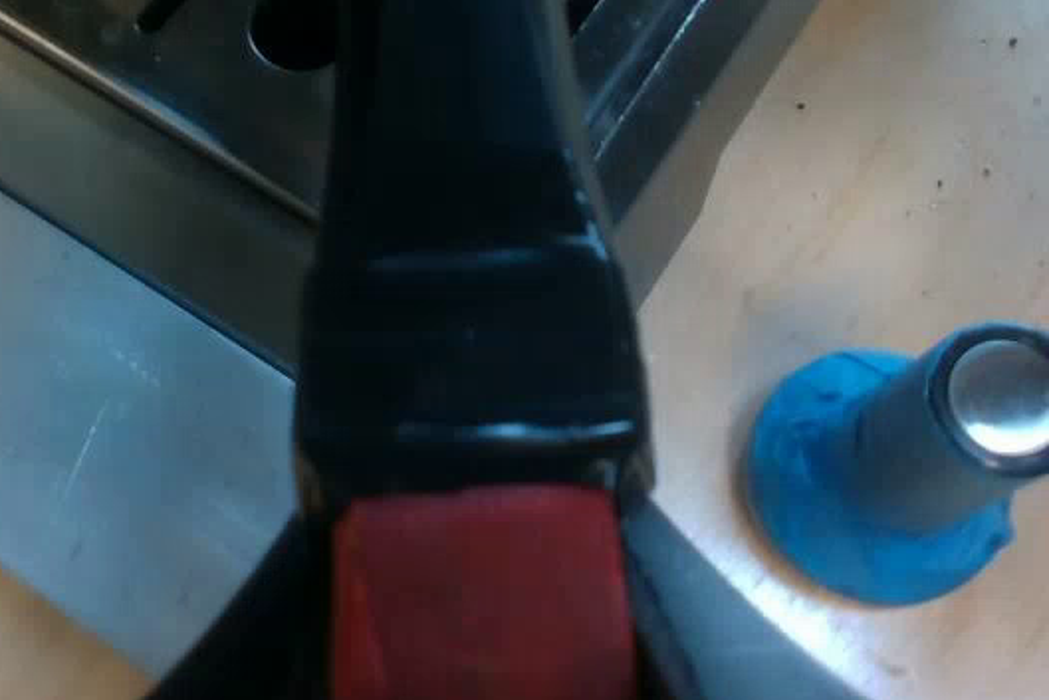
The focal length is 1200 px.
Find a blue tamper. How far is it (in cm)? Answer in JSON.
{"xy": [887, 461], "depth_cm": 20.5}
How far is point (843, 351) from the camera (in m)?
0.247
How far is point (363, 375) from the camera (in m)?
0.088
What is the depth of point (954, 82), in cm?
27.8
